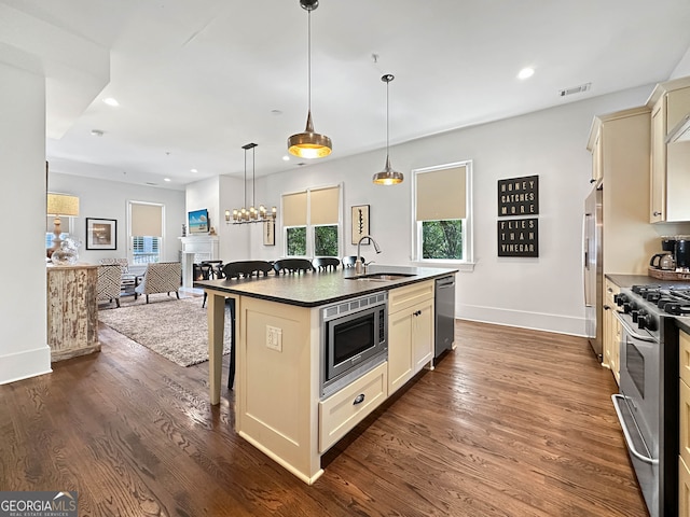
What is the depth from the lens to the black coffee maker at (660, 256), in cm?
266.8
